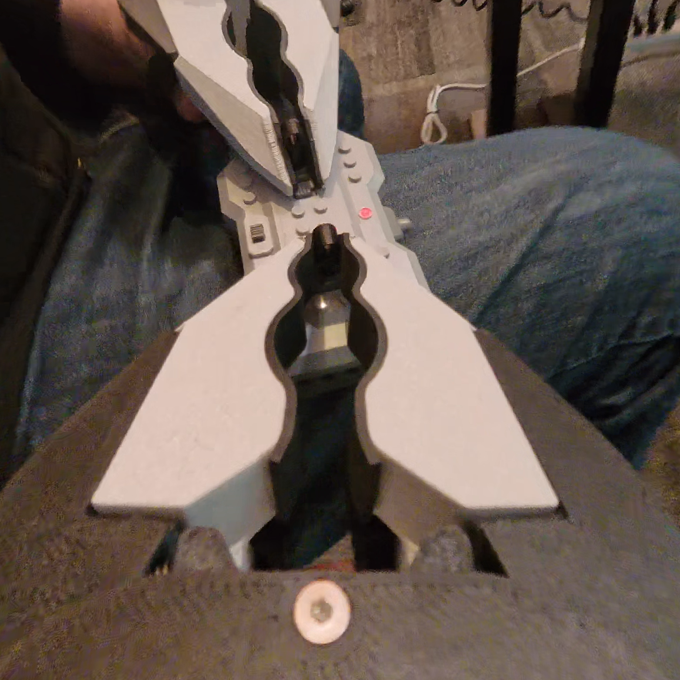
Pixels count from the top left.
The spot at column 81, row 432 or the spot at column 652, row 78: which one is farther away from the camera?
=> spot at column 652, row 78
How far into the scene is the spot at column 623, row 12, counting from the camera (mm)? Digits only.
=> 770
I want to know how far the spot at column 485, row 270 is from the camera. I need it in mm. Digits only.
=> 193
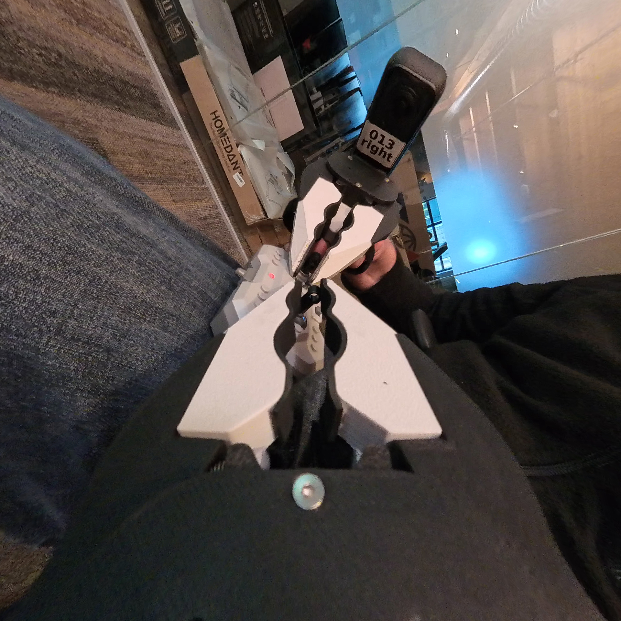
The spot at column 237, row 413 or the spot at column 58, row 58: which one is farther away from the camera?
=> spot at column 58, row 58
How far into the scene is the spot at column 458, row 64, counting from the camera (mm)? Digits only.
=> 914
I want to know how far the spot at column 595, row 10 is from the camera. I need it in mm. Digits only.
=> 807
